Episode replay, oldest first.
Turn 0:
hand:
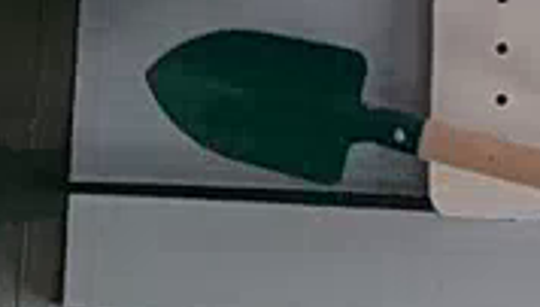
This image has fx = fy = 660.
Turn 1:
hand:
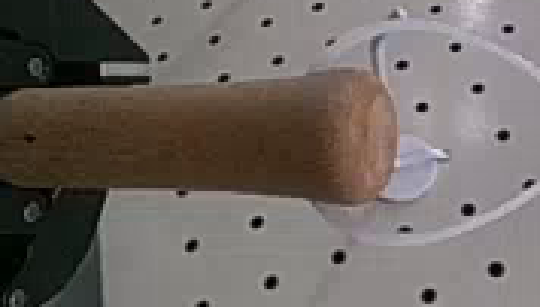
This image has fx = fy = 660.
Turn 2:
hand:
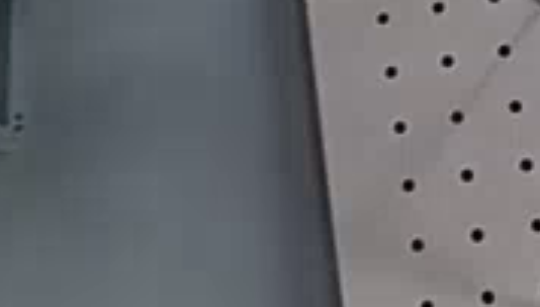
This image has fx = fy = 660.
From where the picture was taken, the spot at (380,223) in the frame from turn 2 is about 319 mm away.
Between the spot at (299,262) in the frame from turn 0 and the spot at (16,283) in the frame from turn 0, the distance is 180 mm.
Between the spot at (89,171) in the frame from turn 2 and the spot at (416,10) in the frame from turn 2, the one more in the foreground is the spot at (416,10) in the frame from turn 2.
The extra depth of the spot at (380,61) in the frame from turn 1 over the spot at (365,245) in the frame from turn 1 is 47 mm.
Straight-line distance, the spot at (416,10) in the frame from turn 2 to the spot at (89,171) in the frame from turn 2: 209 mm.
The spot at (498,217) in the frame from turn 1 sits 265 mm from the camera.
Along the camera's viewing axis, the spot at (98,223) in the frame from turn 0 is 488 mm out.
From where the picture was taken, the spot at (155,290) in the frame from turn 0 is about 472 mm away.
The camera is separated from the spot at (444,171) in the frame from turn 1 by 284 mm.
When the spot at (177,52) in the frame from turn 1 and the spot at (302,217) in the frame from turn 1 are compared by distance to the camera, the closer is the spot at (302,217) in the frame from turn 1.
